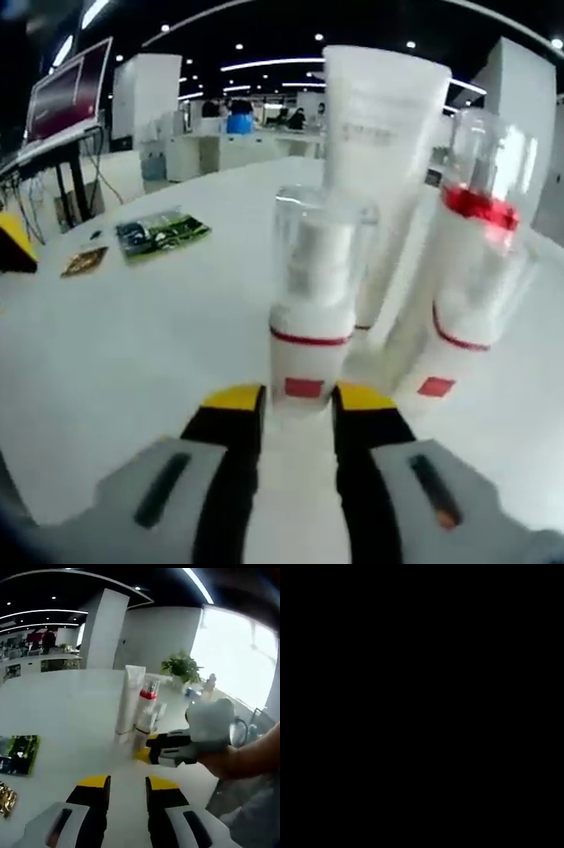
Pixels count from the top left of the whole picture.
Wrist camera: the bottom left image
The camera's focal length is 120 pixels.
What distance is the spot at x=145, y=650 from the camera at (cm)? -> 271.3
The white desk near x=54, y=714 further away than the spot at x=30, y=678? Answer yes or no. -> No
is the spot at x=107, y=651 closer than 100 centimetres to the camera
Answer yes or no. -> No
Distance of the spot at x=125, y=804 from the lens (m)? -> 0.160
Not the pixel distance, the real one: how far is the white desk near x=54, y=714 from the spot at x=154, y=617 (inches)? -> 120.8
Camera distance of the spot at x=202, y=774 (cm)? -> 25.8
